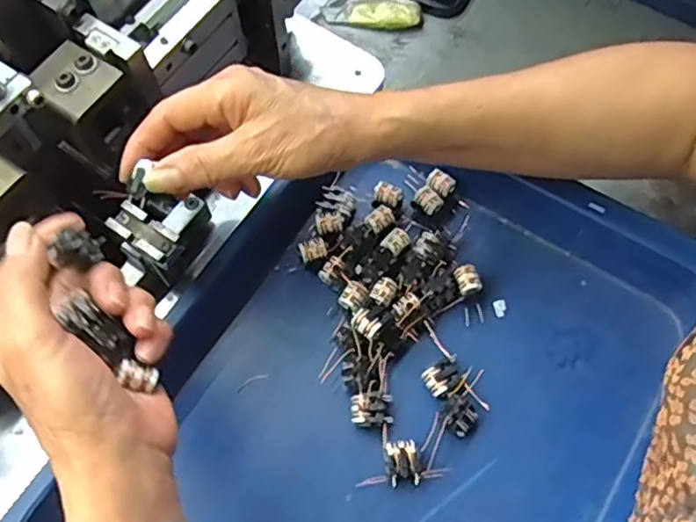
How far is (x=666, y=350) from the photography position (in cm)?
41.3

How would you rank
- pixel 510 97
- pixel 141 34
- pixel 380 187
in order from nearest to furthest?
pixel 510 97 < pixel 141 34 < pixel 380 187

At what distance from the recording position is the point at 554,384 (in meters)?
0.40

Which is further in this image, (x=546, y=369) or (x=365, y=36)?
(x=365, y=36)

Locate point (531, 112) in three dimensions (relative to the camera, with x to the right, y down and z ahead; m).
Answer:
(0.096, -0.078, 0.340)

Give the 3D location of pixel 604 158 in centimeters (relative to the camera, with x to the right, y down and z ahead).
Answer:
(14.2, -5.7, 35.7)

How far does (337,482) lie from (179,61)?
260 millimetres

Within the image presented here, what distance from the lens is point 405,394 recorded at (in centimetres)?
39.1

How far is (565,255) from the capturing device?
43.3 centimetres

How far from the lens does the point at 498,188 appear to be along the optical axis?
16.94 inches

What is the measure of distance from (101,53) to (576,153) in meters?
0.26

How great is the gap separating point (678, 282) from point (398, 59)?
0.943 ft

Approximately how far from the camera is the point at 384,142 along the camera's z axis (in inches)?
13.30

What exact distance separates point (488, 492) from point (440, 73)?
34.2cm

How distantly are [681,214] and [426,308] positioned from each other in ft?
0.73

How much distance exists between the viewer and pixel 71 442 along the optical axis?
257mm

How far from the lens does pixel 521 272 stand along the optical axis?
1.409 feet

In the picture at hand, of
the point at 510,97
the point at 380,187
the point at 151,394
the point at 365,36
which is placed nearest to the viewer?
the point at 151,394

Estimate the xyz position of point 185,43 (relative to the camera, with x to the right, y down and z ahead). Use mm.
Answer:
(-93, -124, 369)

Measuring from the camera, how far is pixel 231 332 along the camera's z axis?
424mm

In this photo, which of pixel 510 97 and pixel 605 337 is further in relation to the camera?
pixel 605 337

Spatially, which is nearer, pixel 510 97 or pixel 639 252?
pixel 510 97

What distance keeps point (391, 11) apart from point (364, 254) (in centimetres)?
25.1
